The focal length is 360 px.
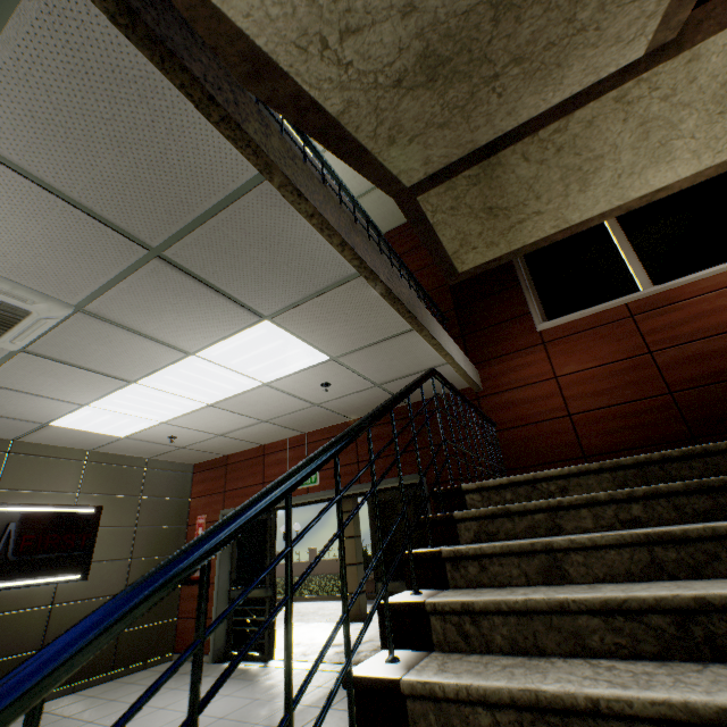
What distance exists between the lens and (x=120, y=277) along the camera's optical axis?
2.57 meters

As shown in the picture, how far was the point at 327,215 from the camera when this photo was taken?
7.22ft

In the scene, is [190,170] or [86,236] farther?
[86,236]

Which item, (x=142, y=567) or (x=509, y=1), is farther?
(x=142, y=567)

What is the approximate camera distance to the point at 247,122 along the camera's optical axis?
67.2 inches

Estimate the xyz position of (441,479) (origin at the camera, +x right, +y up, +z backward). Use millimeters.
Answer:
(1049, -1570, -4902)

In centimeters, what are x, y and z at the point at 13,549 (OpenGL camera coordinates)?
(-474, -251, -492)

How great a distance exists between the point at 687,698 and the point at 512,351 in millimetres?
4405

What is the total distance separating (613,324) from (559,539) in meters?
3.84

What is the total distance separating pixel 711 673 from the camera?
1.00m

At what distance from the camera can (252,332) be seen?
11.0 ft

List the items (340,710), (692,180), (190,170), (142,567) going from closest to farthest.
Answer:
(190,170)
(340,710)
(692,180)
(142,567)

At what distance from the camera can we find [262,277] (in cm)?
269

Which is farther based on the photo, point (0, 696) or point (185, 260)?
point (185, 260)

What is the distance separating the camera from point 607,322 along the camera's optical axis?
14.8 ft

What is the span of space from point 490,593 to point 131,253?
9.10ft

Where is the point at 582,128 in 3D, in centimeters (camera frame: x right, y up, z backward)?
(225, 241, -374)

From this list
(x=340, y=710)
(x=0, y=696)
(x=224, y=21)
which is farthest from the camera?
(x=340, y=710)

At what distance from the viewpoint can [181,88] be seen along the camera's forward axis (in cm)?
150

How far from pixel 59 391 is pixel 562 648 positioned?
4973 mm

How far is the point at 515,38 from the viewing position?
237 centimetres

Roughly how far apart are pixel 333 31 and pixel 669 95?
367 cm

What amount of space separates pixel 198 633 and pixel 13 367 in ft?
13.4
